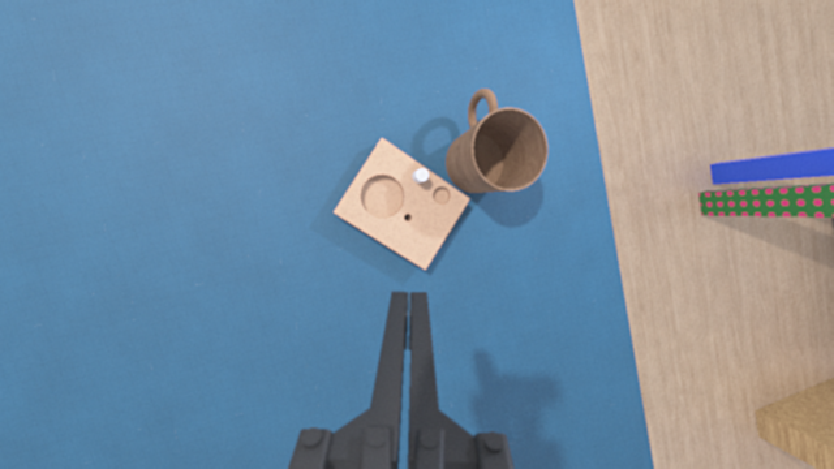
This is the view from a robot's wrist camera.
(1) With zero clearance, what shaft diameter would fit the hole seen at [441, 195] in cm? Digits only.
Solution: 2.1
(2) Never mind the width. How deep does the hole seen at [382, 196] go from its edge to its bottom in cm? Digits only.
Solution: 1.3
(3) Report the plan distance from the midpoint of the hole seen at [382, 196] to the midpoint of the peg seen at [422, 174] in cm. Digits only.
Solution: 4.8
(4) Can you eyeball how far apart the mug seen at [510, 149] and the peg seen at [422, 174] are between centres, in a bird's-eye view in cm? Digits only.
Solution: 8.3
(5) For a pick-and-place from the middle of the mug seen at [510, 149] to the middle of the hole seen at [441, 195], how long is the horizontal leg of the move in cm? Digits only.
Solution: 6.7
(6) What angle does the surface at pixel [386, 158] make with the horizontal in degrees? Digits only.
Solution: 0
